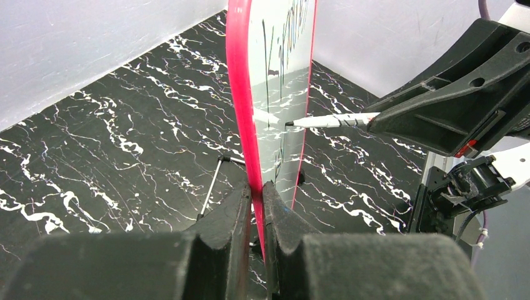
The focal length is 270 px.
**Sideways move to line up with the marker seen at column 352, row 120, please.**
For the fingers to line up with the marker seen at column 352, row 120, the hand should shift 3.0 inches to the right.

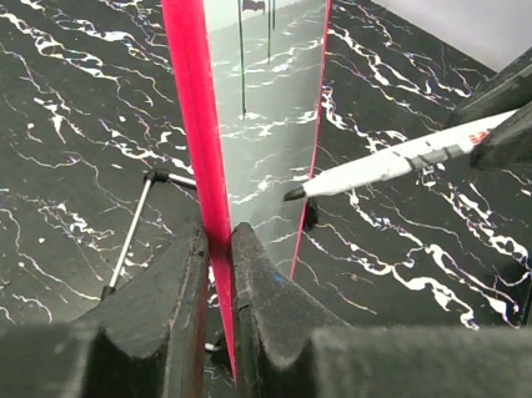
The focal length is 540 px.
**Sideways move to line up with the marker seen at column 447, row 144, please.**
For the fingers to line up with the marker seen at column 447, row 144, the hand should shift 3.0 inches to the right.

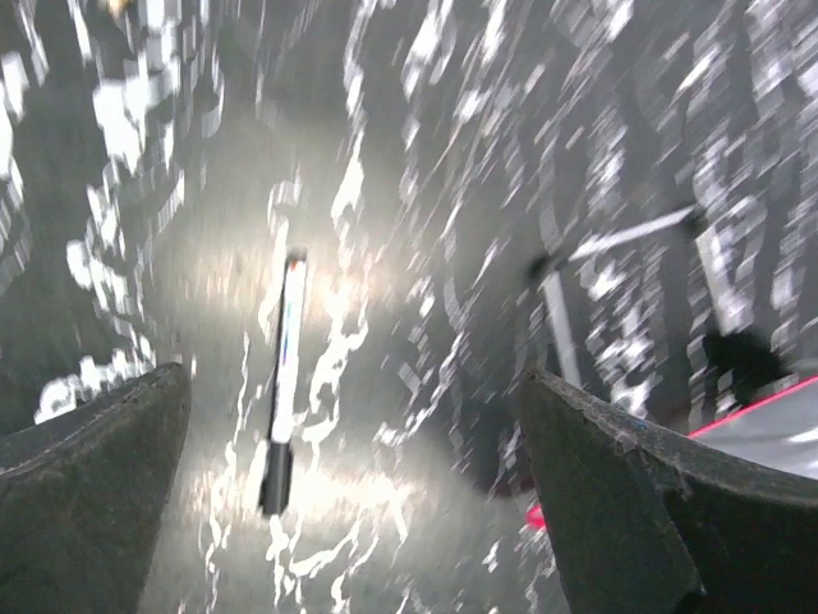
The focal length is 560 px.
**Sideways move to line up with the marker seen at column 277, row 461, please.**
For the fingers to line up with the marker seen at column 277, row 461, the hand should shift 1.7 inches to the left.

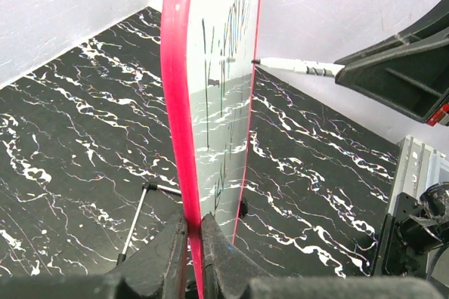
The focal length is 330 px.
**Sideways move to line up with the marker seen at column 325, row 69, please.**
For the fingers to line up with the marker seen at column 325, row 69, the hand should shift 4.1 inches to the right.

